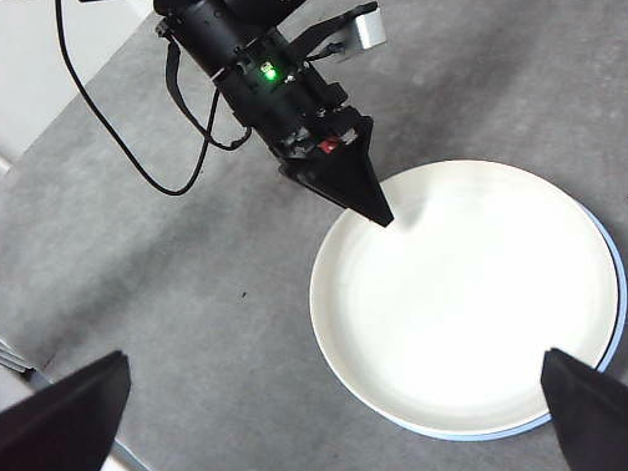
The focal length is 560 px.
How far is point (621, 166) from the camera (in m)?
0.418
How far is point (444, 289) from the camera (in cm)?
41.1
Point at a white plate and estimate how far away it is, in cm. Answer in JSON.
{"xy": [440, 308], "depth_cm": 40.4}
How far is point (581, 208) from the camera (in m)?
0.381
